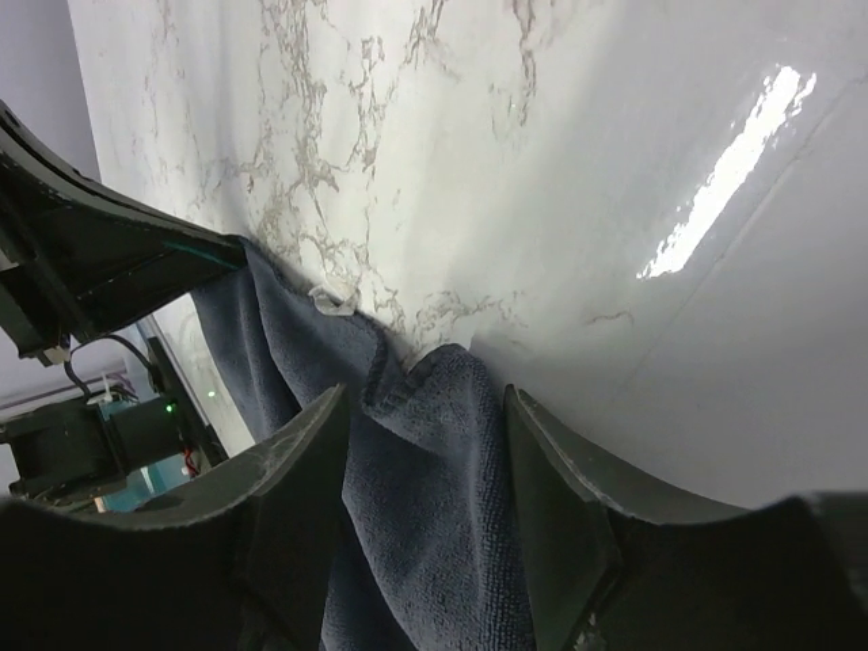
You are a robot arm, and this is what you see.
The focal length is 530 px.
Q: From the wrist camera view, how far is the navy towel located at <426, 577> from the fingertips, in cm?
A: Roughly 5.9 cm
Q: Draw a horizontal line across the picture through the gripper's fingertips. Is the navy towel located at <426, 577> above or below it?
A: Below
